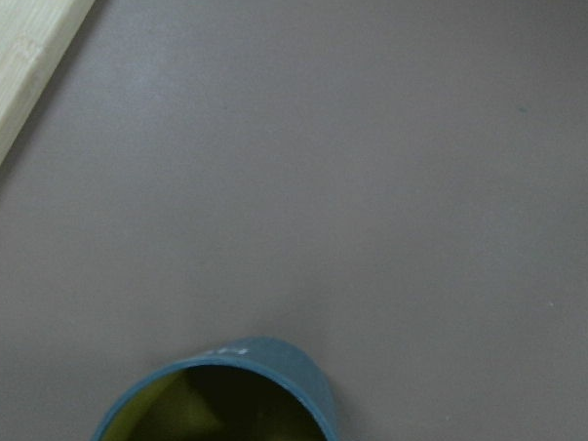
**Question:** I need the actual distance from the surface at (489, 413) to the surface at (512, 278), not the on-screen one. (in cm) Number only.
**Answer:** 7.5

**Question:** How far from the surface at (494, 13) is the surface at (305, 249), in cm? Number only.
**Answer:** 18.4

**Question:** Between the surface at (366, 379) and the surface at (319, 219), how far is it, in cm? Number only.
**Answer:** 9.3

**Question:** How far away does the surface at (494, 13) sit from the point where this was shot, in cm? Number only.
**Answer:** 27.3

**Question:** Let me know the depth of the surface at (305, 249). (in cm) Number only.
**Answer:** 25.9

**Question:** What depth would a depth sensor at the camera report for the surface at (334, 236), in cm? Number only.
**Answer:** 25.9

